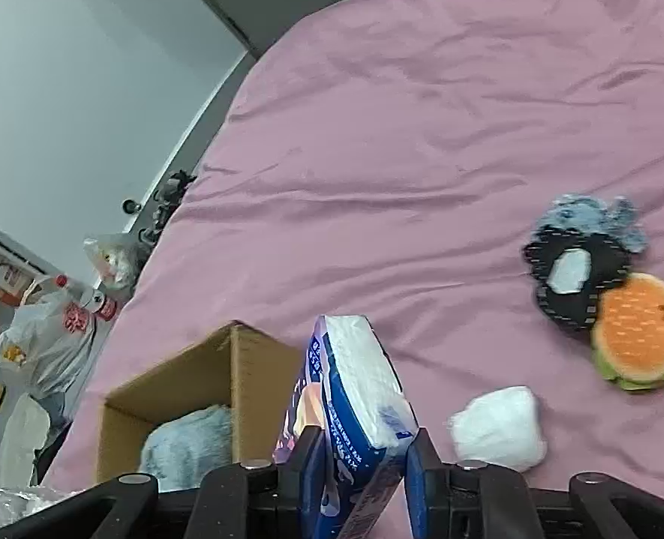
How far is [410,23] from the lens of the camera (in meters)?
0.543

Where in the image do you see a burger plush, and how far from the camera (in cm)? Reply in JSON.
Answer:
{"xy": [640, 332], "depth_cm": 24.1}

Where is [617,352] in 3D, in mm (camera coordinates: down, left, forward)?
(39, -139, 245)

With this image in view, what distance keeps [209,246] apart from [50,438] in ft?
3.852

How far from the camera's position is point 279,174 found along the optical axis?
0.541 m

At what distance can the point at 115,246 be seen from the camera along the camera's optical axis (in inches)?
54.51

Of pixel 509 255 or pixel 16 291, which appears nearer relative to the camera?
pixel 509 255

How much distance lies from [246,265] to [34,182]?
43.56 inches

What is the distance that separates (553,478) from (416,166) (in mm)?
267

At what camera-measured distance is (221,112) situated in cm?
168.8

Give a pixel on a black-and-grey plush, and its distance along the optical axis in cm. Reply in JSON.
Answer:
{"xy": [576, 261], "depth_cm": 27.6}

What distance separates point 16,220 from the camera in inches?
51.21

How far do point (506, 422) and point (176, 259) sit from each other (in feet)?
1.350

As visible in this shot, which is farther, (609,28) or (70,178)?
(70,178)

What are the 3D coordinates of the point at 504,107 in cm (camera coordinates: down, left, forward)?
(-13.0, -13.5, 41.6)

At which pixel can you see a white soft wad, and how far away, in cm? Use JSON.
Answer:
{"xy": [501, 429], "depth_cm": 26.0}

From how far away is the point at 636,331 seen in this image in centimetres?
24.2

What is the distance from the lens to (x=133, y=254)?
4.545 feet

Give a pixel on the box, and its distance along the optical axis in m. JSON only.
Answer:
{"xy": [193, 373], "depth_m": 0.354}

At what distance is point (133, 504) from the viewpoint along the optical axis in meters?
0.081

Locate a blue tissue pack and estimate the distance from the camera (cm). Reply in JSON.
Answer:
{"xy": [351, 411], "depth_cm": 12.3}

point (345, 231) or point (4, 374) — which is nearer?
point (345, 231)
